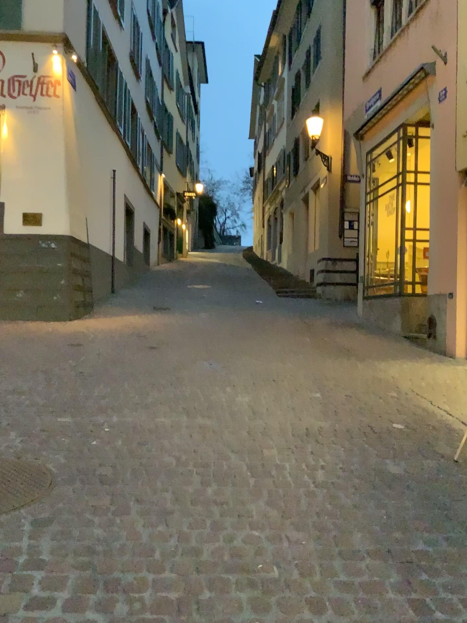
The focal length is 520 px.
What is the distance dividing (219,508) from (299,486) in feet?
1.69

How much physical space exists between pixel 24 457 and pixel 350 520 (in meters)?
1.83

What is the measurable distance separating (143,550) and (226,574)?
0.36 m

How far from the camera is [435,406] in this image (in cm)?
436

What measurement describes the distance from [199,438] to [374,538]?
139cm

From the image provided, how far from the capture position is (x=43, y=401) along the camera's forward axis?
4031mm

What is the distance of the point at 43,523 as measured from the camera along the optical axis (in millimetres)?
2293

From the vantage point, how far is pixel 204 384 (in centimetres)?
483

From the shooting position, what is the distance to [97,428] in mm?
3512

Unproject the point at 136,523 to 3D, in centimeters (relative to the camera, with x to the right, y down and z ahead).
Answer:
(-43, 98, 232)

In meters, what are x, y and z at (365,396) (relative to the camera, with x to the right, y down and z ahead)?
(1.17, 0.81, 4.57)

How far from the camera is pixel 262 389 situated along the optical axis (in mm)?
4734

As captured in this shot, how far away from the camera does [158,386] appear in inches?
183

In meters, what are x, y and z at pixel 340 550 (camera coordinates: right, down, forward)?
(0.47, 1.06, 2.23)

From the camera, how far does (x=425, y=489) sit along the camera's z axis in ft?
9.37

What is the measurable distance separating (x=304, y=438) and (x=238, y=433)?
1.48 ft

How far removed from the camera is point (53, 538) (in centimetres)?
219
